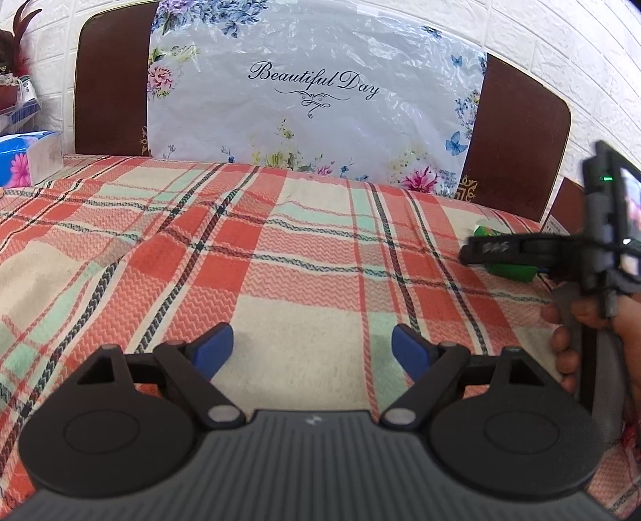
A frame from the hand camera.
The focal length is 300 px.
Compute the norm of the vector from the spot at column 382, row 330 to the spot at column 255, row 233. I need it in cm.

12.2 centimetres

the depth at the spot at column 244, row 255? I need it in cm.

20.5 centimetres

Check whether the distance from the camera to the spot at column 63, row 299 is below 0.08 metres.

no

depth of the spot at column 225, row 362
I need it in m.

0.133 metres

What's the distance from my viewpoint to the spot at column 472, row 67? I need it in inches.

12.2 inches

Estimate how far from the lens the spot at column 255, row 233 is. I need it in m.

0.230 metres

